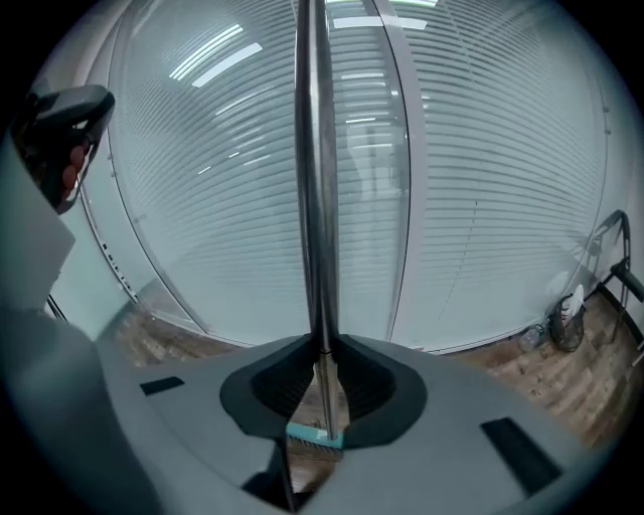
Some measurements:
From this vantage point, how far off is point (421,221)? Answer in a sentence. The depth of point (421,221) is 0.287 meters.
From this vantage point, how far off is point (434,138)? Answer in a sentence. The depth of point (434,138) is 0.196 meters.
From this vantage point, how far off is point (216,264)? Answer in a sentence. The depth of point (216,264) is 0.450 meters.
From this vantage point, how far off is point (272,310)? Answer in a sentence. The depth of point (272,310) is 0.541 meters.
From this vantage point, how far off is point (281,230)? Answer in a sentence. The depth of point (281,230) is 0.357 meters.
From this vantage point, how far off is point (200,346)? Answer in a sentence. The depth of point (200,346) is 0.749 meters.
